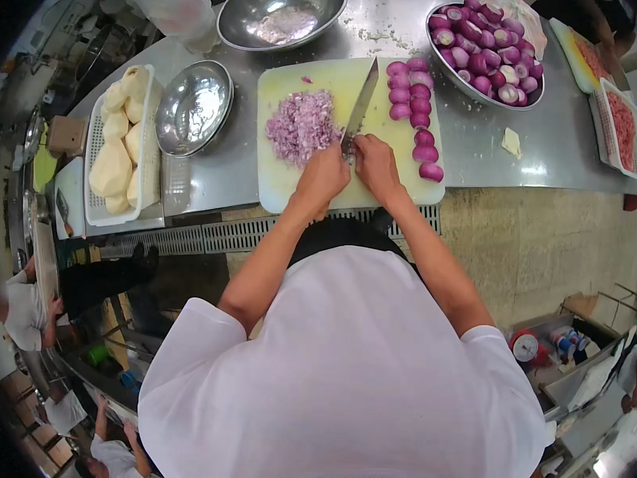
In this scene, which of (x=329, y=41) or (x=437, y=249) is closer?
(x=437, y=249)

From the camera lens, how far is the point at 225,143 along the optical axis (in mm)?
548

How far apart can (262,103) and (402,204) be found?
0.37m

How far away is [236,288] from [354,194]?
1.007ft

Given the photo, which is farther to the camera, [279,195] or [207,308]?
[279,195]

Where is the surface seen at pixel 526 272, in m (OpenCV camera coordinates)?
(1.556, 0.258, 1.335)

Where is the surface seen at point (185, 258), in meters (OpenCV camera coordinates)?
(-1.001, 0.147, 1.641)

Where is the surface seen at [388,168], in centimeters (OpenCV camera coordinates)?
(11.7, -12.0, 39.1)

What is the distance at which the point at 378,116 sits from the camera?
45.1 centimetres

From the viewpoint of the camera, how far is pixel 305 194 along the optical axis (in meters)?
0.37

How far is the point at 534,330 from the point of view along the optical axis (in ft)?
4.07

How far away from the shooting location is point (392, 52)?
444 mm

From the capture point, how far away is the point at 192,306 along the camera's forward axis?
280 mm

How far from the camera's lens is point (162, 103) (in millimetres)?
482

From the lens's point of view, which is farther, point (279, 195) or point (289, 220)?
point (279, 195)

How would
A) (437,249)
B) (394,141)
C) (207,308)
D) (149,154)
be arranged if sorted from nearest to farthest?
(207,308)
(437,249)
(394,141)
(149,154)

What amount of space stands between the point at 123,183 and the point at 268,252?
20.04 inches

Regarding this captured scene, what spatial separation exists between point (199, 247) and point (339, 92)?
58.20 inches

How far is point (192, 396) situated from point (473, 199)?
1.63 m

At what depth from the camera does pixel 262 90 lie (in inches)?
18.45

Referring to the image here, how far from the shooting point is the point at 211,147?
56.5 cm

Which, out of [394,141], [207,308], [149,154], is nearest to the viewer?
[207,308]

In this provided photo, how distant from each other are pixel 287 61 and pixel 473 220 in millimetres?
1392
